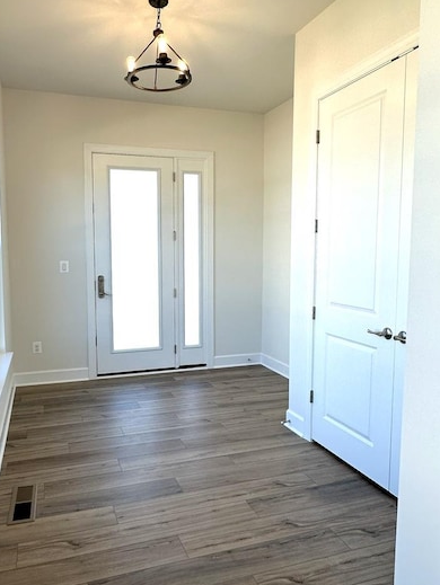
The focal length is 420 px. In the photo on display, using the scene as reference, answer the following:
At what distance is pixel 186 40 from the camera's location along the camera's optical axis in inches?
120

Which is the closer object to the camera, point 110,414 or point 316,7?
point 316,7

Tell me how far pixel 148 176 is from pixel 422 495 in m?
3.92

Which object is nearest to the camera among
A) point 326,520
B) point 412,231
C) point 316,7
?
point 412,231

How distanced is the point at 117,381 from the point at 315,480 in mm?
2380

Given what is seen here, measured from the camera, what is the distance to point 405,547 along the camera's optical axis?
127cm

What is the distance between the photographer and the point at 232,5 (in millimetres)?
2646

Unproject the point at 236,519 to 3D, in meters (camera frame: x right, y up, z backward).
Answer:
(0.07, -1.16, -2.17)

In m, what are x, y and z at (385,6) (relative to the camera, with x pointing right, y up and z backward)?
(0.89, 1.56, -2.36)

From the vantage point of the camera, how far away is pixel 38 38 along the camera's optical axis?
2.92 meters

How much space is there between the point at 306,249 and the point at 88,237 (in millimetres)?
2301

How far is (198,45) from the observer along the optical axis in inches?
124

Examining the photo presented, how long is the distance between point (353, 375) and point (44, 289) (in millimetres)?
3032

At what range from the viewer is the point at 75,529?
6.64ft

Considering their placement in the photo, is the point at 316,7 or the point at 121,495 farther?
the point at 316,7

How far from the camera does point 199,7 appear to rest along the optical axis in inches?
104

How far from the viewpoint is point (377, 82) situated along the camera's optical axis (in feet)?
7.97

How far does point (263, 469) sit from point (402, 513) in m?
1.50

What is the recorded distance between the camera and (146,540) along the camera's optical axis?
1974mm

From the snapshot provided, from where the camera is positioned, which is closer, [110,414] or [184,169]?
[110,414]

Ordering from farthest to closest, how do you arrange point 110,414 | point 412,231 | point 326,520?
point 110,414
point 326,520
point 412,231

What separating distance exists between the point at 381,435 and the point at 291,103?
339 centimetres

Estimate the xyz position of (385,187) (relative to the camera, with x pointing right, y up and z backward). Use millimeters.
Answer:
(901, 582, -2415)
